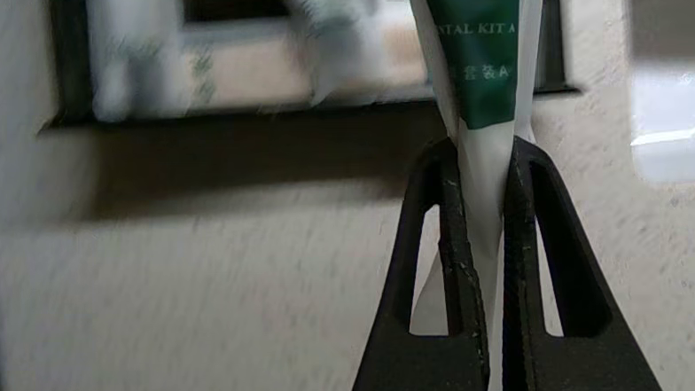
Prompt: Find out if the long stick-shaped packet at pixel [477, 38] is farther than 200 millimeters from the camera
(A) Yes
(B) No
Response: (B) No

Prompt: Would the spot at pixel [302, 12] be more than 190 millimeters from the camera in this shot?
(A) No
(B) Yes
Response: (B) Yes

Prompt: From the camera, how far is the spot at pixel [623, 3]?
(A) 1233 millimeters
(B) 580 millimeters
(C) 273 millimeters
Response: (C) 273 millimeters

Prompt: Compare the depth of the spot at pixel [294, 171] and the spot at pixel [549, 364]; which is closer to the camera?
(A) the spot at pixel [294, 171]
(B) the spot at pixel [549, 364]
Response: (B) the spot at pixel [549, 364]

